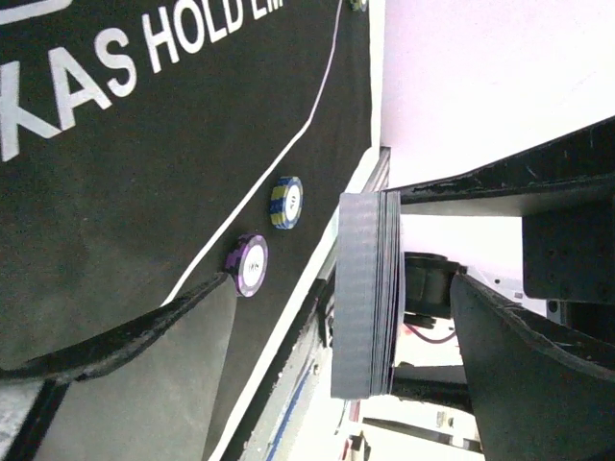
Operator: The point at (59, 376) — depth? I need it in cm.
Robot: 6.4 cm
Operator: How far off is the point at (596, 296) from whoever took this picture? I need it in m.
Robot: 0.137 m
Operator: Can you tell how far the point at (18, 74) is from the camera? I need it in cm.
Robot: 12.4 cm
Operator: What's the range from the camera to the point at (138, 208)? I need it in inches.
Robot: 7.0 in
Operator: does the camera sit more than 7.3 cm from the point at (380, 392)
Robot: yes
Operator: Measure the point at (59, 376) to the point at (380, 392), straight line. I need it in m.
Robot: 0.083 m
